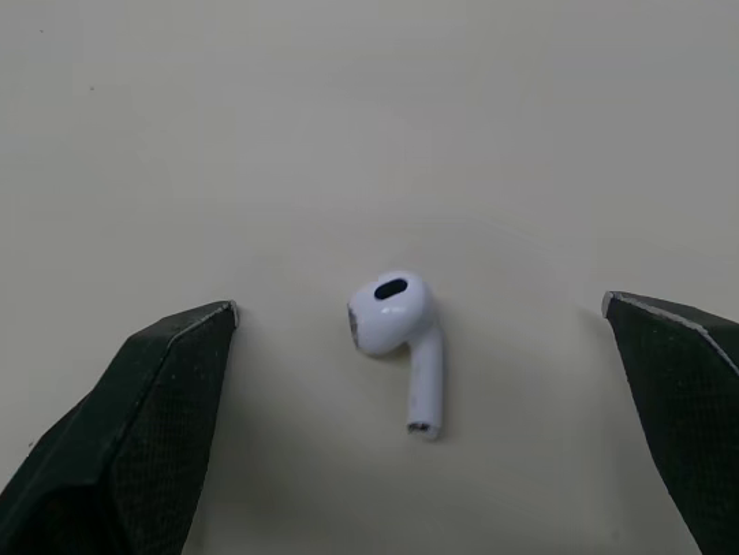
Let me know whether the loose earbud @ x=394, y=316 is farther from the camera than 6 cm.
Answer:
Yes
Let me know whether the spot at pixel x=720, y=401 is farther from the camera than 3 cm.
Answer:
Yes
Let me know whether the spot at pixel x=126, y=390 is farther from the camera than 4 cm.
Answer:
Yes
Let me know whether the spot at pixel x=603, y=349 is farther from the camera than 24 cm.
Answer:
No
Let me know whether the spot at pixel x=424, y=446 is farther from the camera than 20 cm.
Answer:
No
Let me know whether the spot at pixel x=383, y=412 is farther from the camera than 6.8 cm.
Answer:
Yes
